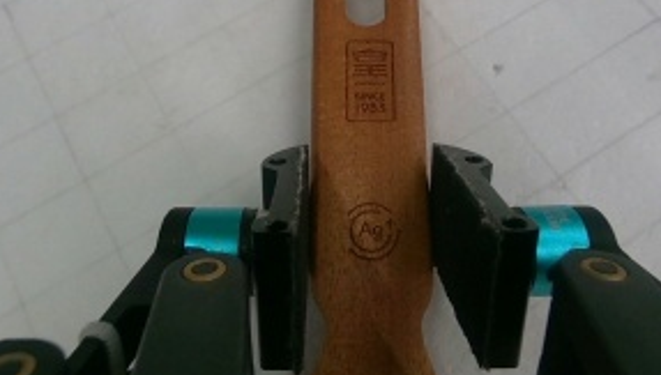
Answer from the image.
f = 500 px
Input: Point to a wooden spatula.
Output: [367, 180]
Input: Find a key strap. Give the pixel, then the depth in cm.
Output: Not in frame.
